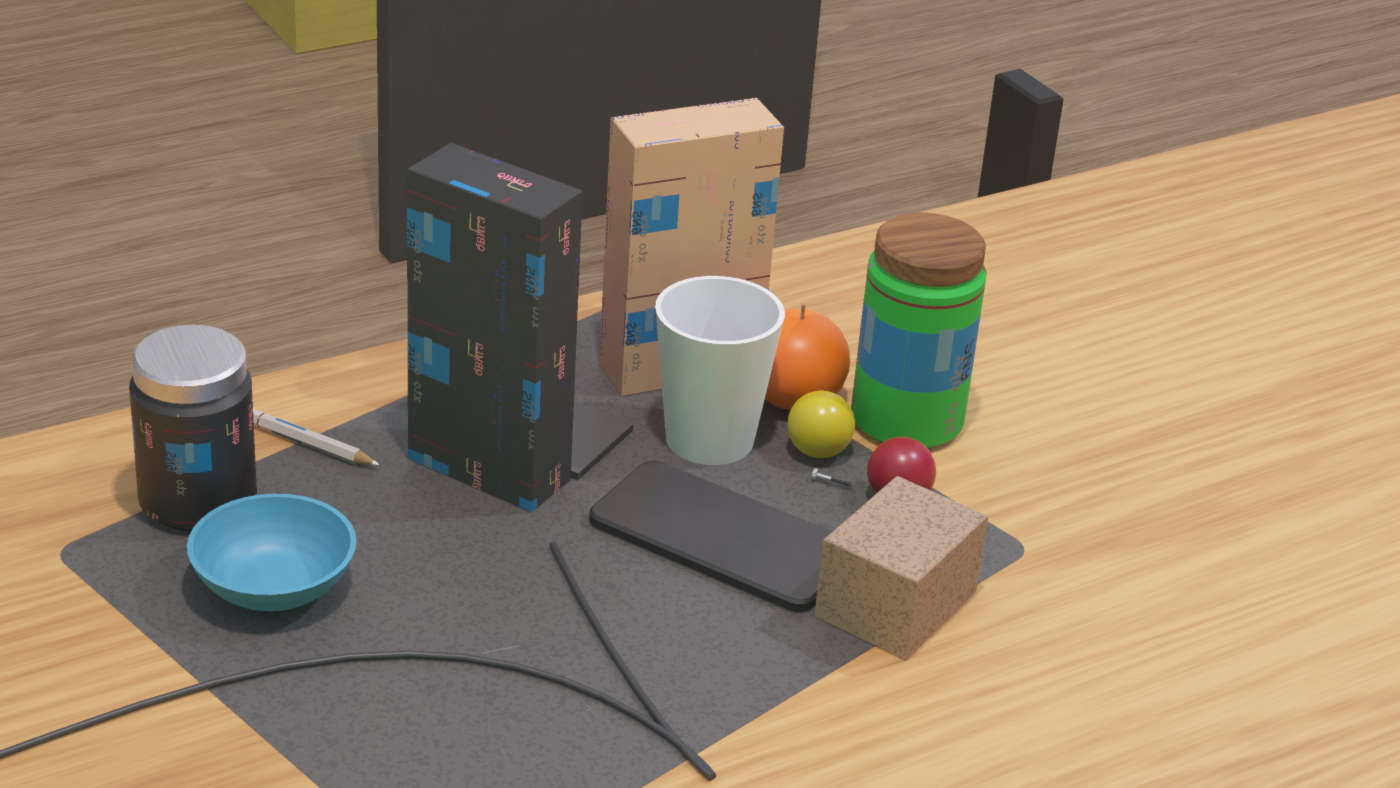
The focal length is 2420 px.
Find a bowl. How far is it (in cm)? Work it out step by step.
Position in the image: (271, 550)
Opposite edges: (188, 552), (353, 552)
Apparent span = 353 - 188 = 165 px
Physical span ~ 8.7 cm
Depth = focal length * physical span / apparent span = 2420 * 8.7 / 165 = 127.6 cm
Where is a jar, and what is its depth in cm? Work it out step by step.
Position in the image: (919, 328)
Opposite edges: (907, 436), (933, 213)
Apparent span = sqrt((933 - 907)**2 + (436 - 213)**2) = 225 px
Physical span ~ 13.3 cm
Depth = focal length * physical span / apparent span = 2420 * 13.3 / 225 = 143.0 cm
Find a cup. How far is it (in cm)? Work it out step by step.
Position in the image: (715, 372)
Opposite edges: (720, 276), (720, 464)
Apparent span = 464 - 276 = 188 px
Physical span ~ 11.1 cm
Depth = focal length * physical span / apparent span = 2420 * 11.1 / 188 = 142.9 cm
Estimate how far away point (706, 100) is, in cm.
292.2
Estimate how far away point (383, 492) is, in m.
1.38
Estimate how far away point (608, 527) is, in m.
1.35
